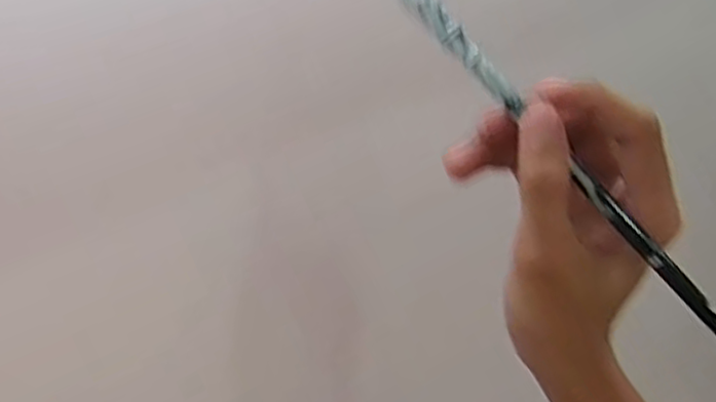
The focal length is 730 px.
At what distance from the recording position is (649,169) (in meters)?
0.272

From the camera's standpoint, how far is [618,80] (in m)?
1.288

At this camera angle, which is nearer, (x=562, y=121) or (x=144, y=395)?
(x=562, y=121)

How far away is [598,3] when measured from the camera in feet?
4.044

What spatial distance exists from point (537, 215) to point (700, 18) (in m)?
0.960

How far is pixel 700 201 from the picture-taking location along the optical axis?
51.93 inches

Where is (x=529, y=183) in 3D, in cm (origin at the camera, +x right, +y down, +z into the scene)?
(6.5, -0.7, 26.8)

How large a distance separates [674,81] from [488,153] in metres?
1.051

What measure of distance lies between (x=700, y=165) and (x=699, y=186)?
4.6 cm

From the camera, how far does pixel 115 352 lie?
47.0 cm

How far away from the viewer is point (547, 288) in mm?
282

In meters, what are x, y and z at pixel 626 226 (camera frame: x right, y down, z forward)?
(0.105, 0.010, 0.275)

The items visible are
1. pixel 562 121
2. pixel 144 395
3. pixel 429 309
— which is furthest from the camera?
pixel 429 309

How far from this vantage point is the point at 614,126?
0.879 feet

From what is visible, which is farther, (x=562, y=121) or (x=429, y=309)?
(x=429, y=309)

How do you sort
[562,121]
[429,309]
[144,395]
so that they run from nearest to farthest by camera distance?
1. [562,121]
2. [144,395]
3. [429,309]

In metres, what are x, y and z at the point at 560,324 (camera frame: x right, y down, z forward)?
(0.084, 0.051, 0.293)

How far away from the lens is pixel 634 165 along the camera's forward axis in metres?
0.272

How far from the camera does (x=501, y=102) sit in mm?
281

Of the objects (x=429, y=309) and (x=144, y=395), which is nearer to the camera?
(x=144, y=395)

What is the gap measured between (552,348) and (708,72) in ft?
3.291

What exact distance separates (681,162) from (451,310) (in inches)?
37.44

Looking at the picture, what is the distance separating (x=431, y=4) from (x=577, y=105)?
6.9 cm
